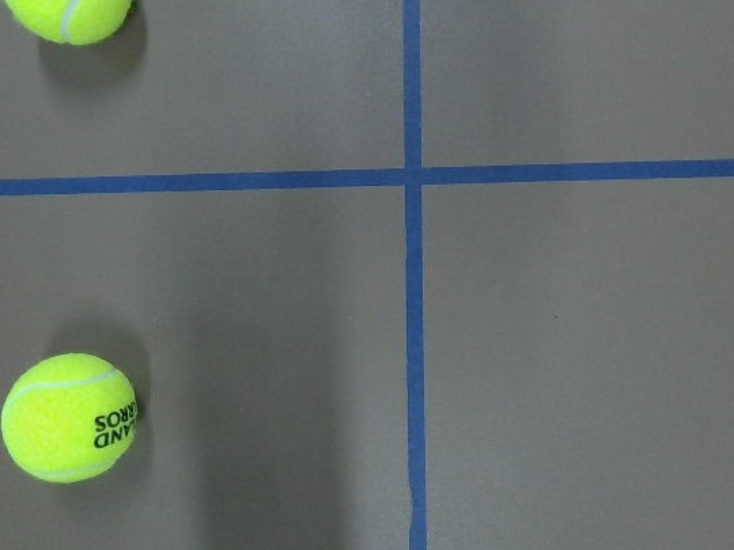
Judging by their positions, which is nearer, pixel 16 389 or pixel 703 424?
pixel 16 389

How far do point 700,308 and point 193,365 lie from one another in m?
0.300

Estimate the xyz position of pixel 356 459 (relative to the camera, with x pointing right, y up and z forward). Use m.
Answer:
(-0.006, -0.109, 0.372)

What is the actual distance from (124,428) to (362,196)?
0.187 meters

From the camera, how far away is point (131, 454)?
0.381 m

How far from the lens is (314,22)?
1.243 ft

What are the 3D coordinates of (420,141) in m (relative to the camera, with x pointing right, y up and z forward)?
(0.032, 0.079, 0.373)

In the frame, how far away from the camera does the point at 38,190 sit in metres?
0.388

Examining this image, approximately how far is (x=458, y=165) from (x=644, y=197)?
0.359 feet

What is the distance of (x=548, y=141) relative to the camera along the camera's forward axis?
368 mm

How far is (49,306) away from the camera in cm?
38.6

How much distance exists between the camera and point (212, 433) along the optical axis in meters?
0.378

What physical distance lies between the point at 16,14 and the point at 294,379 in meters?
0.256

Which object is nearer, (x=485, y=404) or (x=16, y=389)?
(x=16, y=389)

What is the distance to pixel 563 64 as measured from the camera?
1.210 ft

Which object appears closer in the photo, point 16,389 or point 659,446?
point 16,389

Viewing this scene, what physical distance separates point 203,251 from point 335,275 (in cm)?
8.2

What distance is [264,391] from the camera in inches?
14.80

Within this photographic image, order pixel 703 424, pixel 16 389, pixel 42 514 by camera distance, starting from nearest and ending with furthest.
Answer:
1. pixel 16 389
2. pixel 703 424
3. pixel 42 514

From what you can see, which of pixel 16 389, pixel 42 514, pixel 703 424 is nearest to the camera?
pixel 16 389

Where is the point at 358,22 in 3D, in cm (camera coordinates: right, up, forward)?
(-0.5, 15.2, 37.7)

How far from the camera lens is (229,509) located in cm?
37.6
